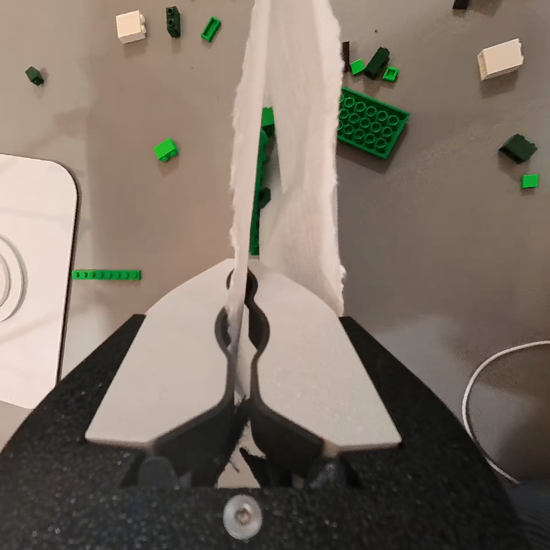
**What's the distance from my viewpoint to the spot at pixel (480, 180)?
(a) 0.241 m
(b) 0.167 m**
(a)

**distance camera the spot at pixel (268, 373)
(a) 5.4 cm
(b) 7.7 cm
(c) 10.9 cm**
(b)

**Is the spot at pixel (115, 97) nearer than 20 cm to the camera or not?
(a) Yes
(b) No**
(b)

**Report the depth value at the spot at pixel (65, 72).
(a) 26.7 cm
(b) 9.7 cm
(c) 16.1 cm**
(a)

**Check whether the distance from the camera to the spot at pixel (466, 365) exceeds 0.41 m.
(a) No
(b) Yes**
(a)

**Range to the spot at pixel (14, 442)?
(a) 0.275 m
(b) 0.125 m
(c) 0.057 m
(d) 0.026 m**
(c)

